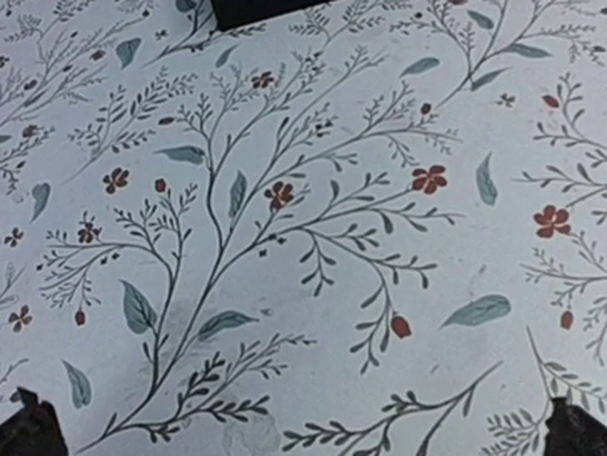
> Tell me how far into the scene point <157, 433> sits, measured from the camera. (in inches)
8.7 in
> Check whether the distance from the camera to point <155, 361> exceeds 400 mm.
Nope
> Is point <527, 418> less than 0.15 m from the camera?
Nope
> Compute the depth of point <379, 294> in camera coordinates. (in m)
0.241 m
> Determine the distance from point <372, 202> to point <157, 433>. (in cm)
14.2 cm
